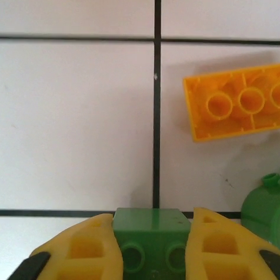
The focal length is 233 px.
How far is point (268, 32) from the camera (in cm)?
13.7
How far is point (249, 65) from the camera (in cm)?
13.5
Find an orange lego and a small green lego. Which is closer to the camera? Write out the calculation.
Orange lego: pixel (252, 106), depth ≈ 11.5 cm
Small green lego: pixel (149, 245), depth ≈ 6.8 cm
Depths: 6.8 < 11.5
Closer to the camera: small green lego
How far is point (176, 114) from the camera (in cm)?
13.2
